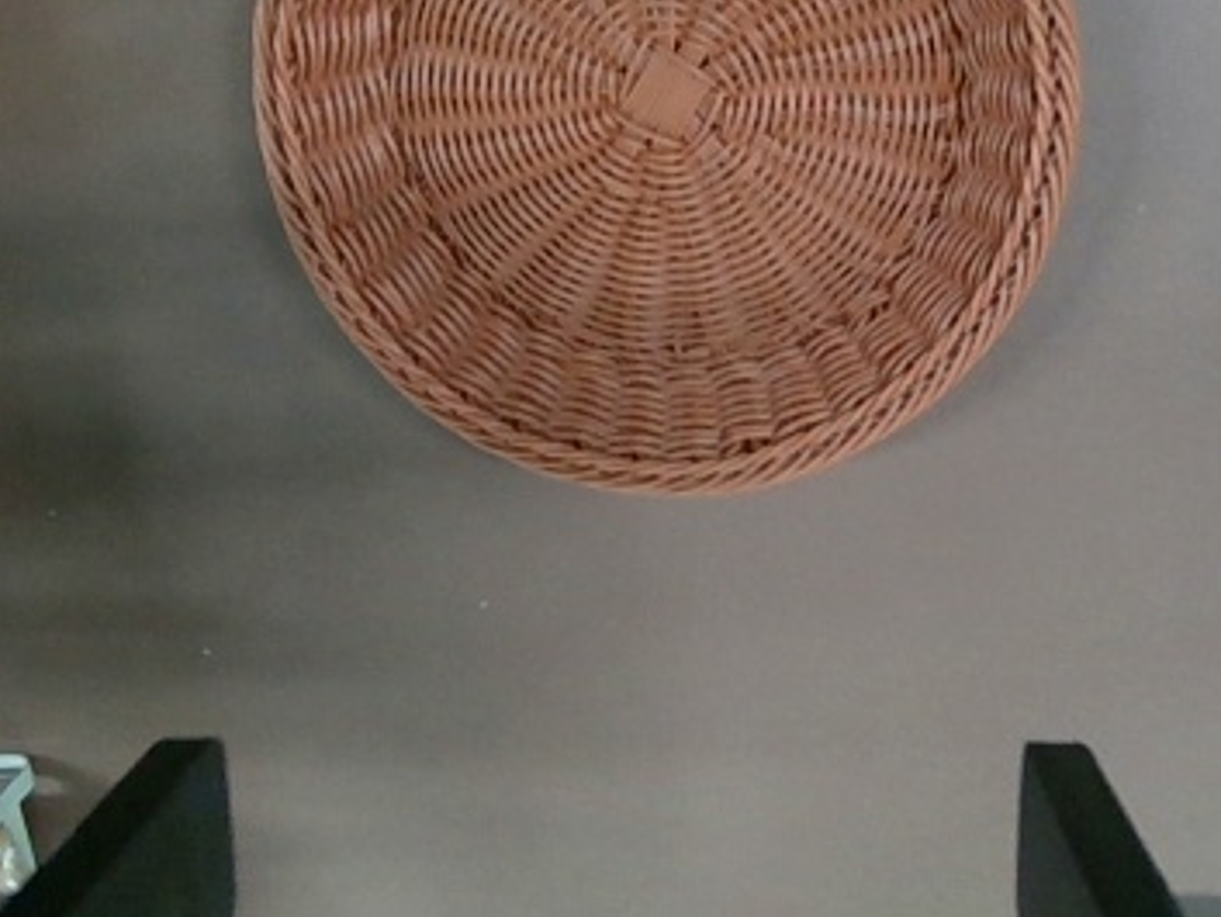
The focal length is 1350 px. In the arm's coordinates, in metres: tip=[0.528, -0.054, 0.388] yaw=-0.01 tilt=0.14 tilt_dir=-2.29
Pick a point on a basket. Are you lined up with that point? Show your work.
Basket: at (669, 46)
Going straight down, the gripper lands at: (782, 212)
Gap right in the image ≈ -0.043 m
Gap up in the image ≈ 0.063 m
Image right, in the arm's axes = (cos(yaw), sin(yaw)) = (cos(-0.01), sin(-0.01)) = (1.000, -0.010)
Image up, in the arm's axes = (-sin(yaw), cos(yaw)) = (0.010, 1.000)
Move = gap right × image right + gap up × image up = -0.043 × (1.000, -0.010) + 0.063 × (0.010, 1.000) = (-0.042, 0.063) m
Goal = tip + move = (0.528, -0.054) + (-0.042, 0.063) = (0.486, 0.009) m
Distance to move = √((-0.042)² + 0.063²) = 0.076 m
Lined up (within 0.02 m)? 0.076 ≥ 0.02, so no
